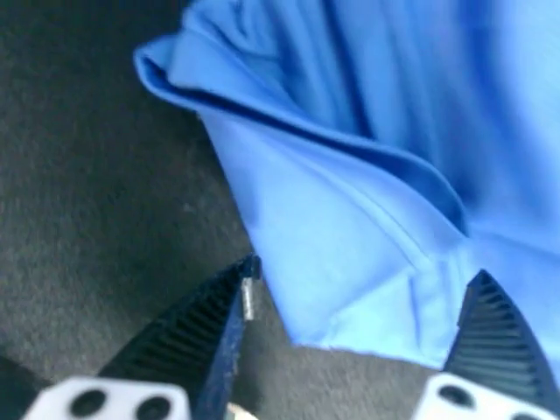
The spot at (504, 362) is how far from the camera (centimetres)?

Roughly 8.5 cm from the viewpoint.

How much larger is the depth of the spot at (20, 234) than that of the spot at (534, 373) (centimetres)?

Roughly 8.0 cm.

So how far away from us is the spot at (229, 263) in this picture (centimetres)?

16.7 cm from the camera.

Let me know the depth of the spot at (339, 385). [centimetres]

About 19.8 cm.

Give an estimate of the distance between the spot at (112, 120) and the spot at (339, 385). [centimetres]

I get 16.0 cm.

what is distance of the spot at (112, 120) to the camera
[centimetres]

Depth: 13.9 cm.

